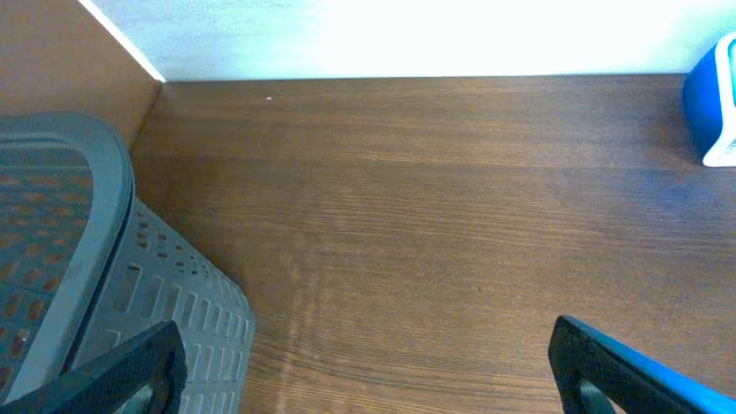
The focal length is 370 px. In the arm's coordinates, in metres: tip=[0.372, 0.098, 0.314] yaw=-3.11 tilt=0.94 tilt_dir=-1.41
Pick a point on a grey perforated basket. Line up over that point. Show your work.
Grey perforated basket: pixel (106, 275)
Where the gripper would land: (421, 384)
Offset right in the image ≈ -0.132 m
Offset up in the image ≈ 0.037 m
Image right, in the arm's axes = (cos(yaw), sin(yaw)) = (cos(-3.11), sin(-3.11)) = (-1.000, -0.032)
Image up, in the arm's axes = (-sin(yaw), cos(yaw)) = (0.032, -1.000)
Move = offset right × image right + offset up × image up = -0.132 × (-1.000, -0.032) + 0.037 × (0.032, -1.000) = (0.133, -0.033) m
Target = tip + move = (0.372, 0.098) + (0.133, -0.033) = (0.505, 0.065) m
Distance to move = √(0.133² + (-0.033)²) = 0.137 m
Lined up before the move (within 0.02 m)? 0.137 ≥ 0.02, so no
